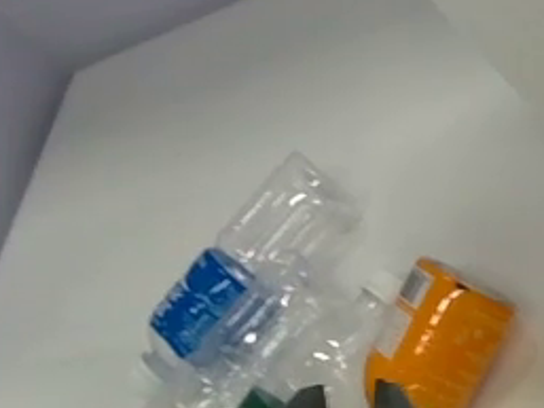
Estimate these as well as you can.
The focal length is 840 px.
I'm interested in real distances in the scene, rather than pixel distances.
How far is the point at 200,358 from the point at 142,349? Roughly is fine. Write numbers in words. One hundred twenty-two millimetres.
Camera distance of the point at 456,301? Roughly is fine. Write numbers in words. Four hundred twenty-nine millimetres.
How much further from the camera does the point at 115,58 appear to be than the point at 318,330? Roughly is fine. Write numbers in words. Four hundred seventy-two millimetres.
